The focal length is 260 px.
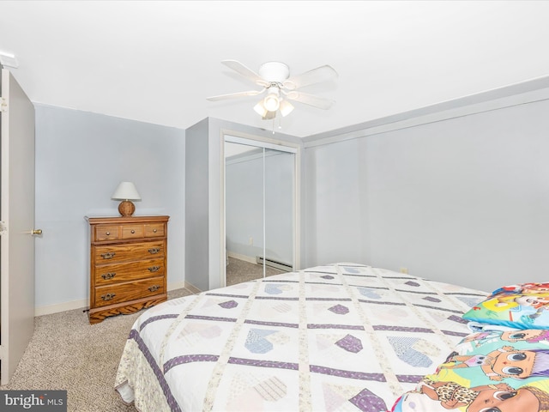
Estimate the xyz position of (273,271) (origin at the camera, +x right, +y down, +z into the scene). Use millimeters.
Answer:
(-19, 981, 3908)

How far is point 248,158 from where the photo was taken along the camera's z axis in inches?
144

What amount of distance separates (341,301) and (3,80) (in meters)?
2.70

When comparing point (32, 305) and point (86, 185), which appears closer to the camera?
point (32, 305)

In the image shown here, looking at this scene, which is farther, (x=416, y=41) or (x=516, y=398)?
(x=416, y=41)

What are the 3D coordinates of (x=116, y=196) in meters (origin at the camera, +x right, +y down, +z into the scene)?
(-1.84, -0.10, 3.05)

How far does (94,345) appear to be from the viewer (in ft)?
7.60

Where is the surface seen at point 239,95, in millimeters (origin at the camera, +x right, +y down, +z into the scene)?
(-260, -825, 1957)

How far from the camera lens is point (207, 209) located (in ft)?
10.8

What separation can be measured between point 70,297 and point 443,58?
435 cm

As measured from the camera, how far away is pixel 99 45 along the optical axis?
1.81m

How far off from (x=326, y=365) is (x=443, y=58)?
2.22 metres

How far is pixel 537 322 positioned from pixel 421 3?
164cm

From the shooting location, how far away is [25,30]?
64.9 inches

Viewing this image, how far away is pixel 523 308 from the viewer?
3.92 feet

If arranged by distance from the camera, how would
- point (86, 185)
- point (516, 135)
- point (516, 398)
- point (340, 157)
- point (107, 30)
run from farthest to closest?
point (340, 157) > point (86, 185) > point (516, 135) > point (107, 30) > point (516, 398)

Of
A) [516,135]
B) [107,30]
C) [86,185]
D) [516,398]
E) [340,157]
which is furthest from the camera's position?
[340,157]

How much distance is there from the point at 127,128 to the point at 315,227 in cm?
301

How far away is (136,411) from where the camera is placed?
1619mm

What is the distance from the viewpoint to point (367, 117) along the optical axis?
325 cm

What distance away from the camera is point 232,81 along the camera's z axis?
228 cm

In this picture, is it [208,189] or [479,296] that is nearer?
[479,296]

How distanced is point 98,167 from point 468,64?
3867 millimetres
